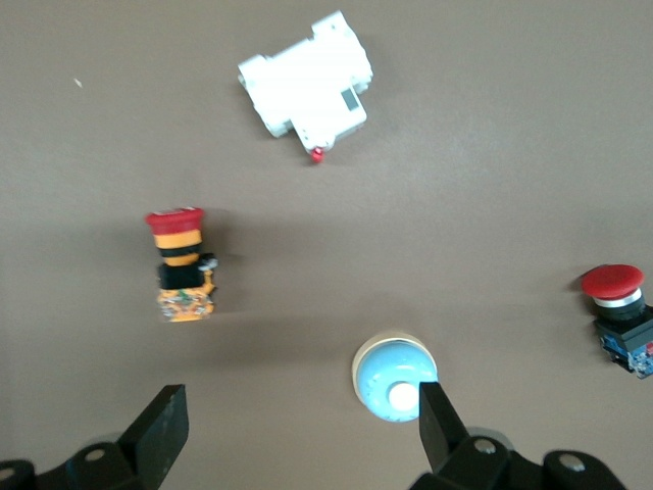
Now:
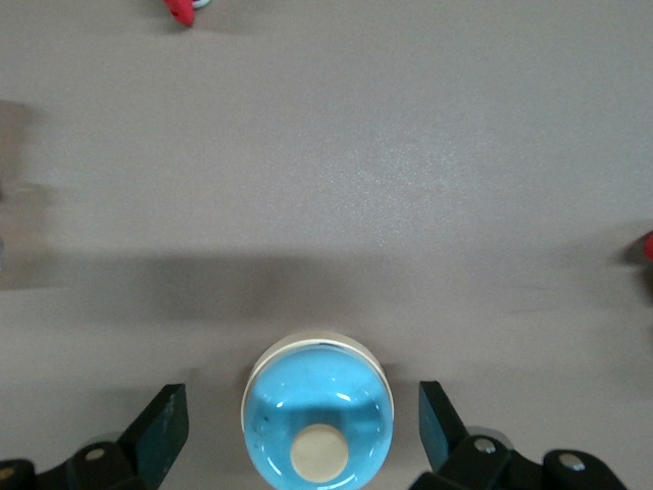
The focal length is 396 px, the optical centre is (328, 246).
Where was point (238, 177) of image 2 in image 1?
[348, 247]
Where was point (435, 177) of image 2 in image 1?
[460, 244]
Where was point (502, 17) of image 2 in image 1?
[502, 150]
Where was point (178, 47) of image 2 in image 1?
[313, 174]
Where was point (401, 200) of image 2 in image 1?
[441, 258]
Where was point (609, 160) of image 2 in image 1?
[564, 232]
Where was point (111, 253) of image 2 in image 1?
[277, 291]
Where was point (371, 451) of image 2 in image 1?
hidden
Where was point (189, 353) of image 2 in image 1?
[321, 345]
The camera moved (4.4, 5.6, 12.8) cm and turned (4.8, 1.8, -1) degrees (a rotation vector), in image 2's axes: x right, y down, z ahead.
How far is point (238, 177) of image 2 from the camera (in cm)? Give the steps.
In image 1: (348, 247)
Lens distortion: small
With the camera's turn undone = (348, 247) rotated by (-4.8, -1.8, 1) degrees = (335, 280)
Parallax in y = 280 - 177 = 103 px
Pixels from centre = 280 - 246 = 34 px
Depth = (focal length * move down - pixels from centre * move ahead) / parallax = (396 * 5.6 - 34 * 12.8) / 103 = (2217.6 - 435.2) / 103 = 1782.4 / 103 = 17.3 cm
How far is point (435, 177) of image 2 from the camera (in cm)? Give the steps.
In image 1: (460, 244)
Lens distortion: small
With the camera's turn undone = (460, 244) rotated by (-4.8, -1.8, 1) degrees = (446, 279)
Parallax in y = 279 - 177 = 102 px
Pixels from centre = 279 - 246 = 33 px
Depth = (focal length * move down - pixels from centre * move ahead) / parallax = (396 * 5.6 - 33 * 12.8) / 102 = (2217.6 - 422.4) / 102 = 1795.2 / 102 = 17.6 cm
